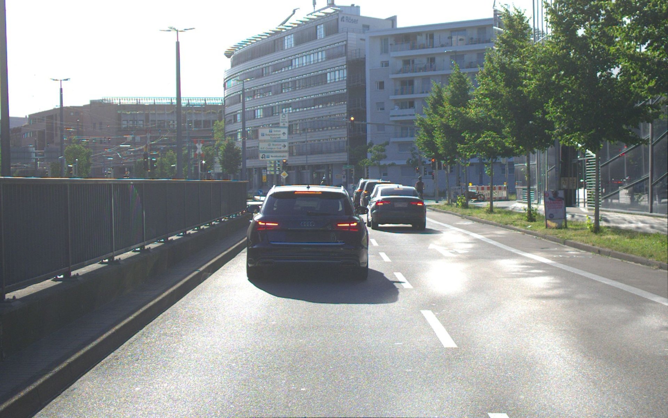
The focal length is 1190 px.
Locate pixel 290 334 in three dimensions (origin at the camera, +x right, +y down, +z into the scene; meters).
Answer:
(-0.38, 1.16, 10.80)

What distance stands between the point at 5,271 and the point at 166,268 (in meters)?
6.84

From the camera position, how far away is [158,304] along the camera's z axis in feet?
41.9

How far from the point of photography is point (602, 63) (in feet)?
98.9

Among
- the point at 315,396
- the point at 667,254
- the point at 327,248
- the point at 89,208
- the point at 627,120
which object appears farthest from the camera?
the point at 627,120

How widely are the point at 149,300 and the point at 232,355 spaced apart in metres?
2.88

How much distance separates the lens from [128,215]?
49.5 feet

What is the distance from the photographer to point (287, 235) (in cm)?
1690

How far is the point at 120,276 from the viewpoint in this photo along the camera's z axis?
44.1 ft

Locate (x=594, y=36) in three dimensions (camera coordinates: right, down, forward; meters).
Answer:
(6.72, -4.27, 30.56)

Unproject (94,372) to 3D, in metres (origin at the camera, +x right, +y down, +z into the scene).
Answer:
(-1.77, 1.24, 8.88)

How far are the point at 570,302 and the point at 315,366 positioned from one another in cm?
539

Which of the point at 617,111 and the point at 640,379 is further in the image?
the point at 617,111

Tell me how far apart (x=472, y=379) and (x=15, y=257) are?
3.86 m

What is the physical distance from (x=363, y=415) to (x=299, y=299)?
21.1ft

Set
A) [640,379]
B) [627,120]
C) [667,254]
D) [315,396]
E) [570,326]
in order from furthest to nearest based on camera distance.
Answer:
[627,120]
[667,254]
[570,326]
[640,379]
[315,396]

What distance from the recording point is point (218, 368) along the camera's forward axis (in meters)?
9.06

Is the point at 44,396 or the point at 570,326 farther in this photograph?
the point at 570,326

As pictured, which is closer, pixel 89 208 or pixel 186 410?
pixel 186 410

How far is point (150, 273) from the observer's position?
1537 cm

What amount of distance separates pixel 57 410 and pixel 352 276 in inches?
384

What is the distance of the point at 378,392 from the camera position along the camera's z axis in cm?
830

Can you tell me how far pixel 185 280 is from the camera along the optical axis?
15020mm
